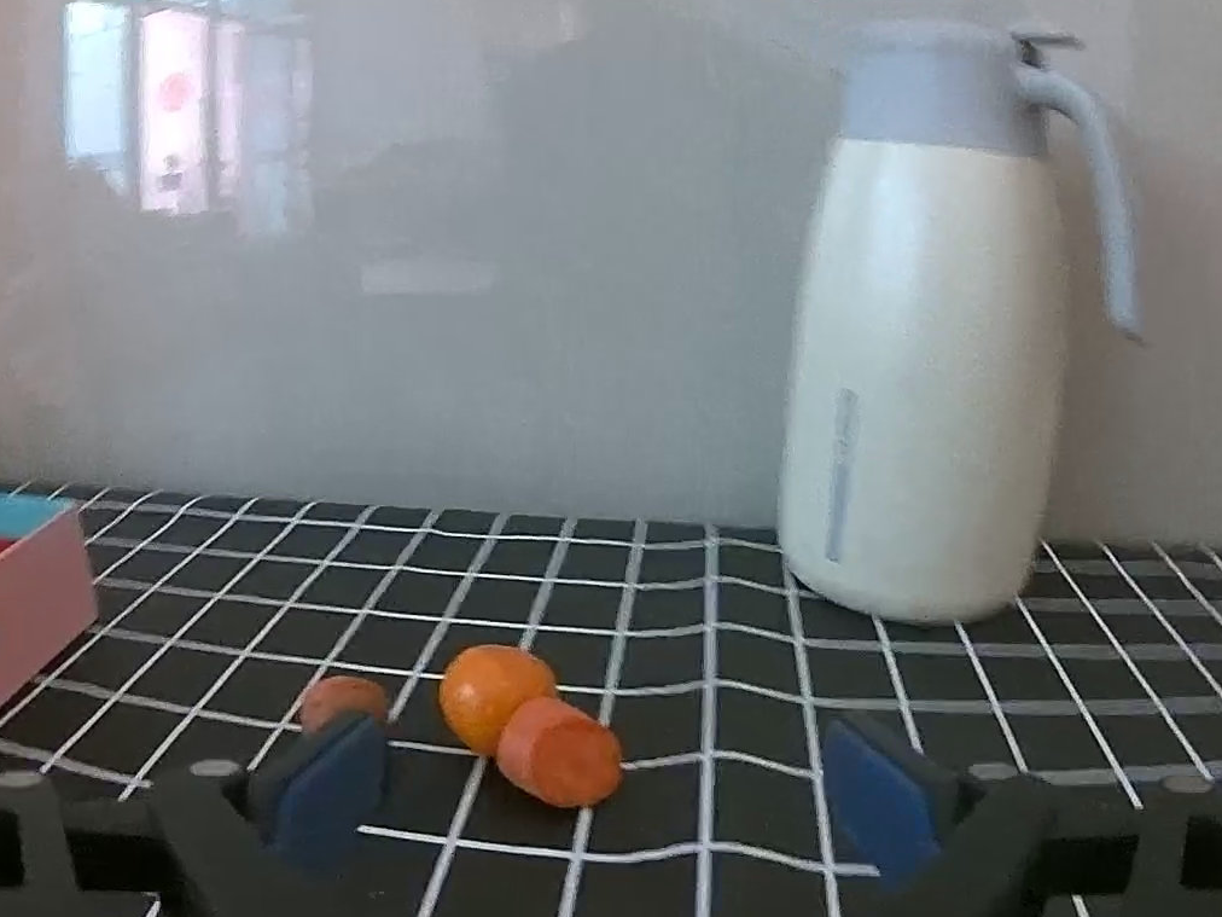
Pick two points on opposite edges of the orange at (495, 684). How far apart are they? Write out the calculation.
Physical span ~ 3.5 cm
Edges: (450, 728), (528, 653)
Apparent span = sqrt((528 - 450)**2 + (728 - 653)**2) = 108 px
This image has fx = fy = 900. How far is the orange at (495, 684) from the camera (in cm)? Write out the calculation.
Depth = focal length * physical span / apparent span = 900 * 3.5 / 108 = 29.2 cm
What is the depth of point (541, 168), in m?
0.46
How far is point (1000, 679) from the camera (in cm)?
33.8
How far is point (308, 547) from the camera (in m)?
0.45
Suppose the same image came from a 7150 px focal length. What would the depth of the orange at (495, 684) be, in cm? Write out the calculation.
Depth = focal length * physical span / apparent span = 7150 * 3.5 / 108 = 231.7 cm
